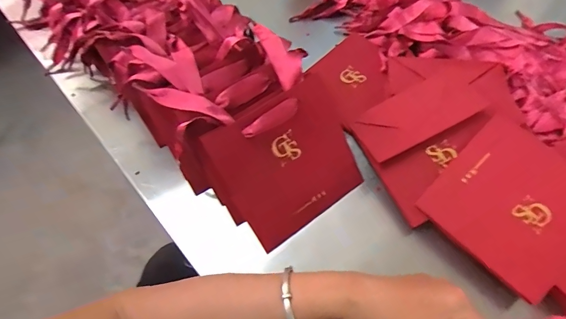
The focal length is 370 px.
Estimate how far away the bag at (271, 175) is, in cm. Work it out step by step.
Edge pixels: (218, 197), (340, 125)
Actual size ≈ 15.0 cm
Size in pixels = √((340 − 218)² + (197 − 125)²) = 142 px
Depth = focal length × actual size ÷ size in pixels = 370 × 15.0 ÷ 142 = 39.1 cm
